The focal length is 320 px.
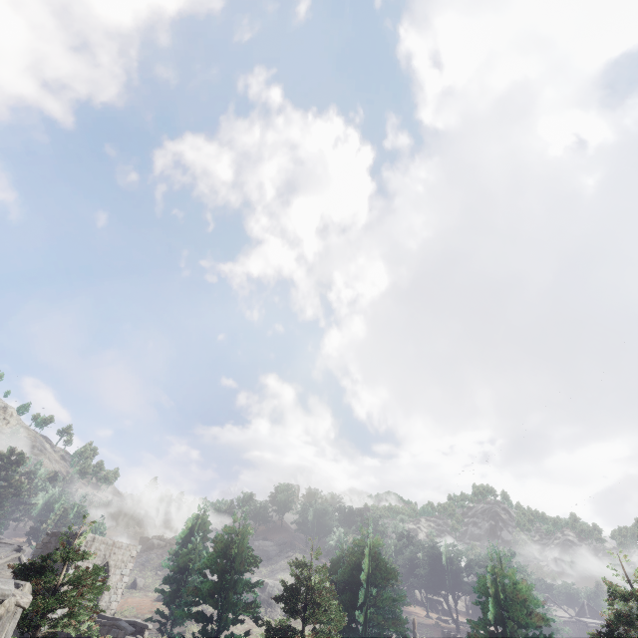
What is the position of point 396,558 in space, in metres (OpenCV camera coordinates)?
(18.24, 56.60, 75.31)

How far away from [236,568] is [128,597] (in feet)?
137

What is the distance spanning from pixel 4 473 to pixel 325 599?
183 ft

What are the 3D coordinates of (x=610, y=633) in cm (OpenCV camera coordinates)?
(1295, 1396, 1416)

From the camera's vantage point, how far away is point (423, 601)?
64.4 metres

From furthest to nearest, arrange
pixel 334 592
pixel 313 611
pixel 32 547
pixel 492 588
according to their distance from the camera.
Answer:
pixel 32 547 → pixel 492 588 → pixel 334 592 → pixel 313 611

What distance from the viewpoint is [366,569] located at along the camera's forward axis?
25.0m

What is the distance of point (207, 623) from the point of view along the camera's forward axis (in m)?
21.3

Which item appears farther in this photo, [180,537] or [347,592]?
[180,537]

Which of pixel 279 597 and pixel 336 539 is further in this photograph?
pixel 336 539

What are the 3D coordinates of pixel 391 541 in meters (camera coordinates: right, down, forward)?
(17.62, 54.30, 77.75)

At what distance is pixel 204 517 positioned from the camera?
1649 inches

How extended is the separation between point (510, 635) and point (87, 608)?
2382 cm

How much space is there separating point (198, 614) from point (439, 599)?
7370cm

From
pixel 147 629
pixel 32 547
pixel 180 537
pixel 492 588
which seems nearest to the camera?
pixel 492 588

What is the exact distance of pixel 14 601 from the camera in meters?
8.75

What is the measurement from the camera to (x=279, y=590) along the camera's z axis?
48531 millimetres

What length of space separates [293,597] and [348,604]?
11.2 metres

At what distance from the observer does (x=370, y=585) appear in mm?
25297

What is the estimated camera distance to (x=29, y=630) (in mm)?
12312

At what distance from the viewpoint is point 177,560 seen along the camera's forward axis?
2917 centimetres

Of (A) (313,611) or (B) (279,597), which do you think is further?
(B) (279,597)

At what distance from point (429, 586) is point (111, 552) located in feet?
193
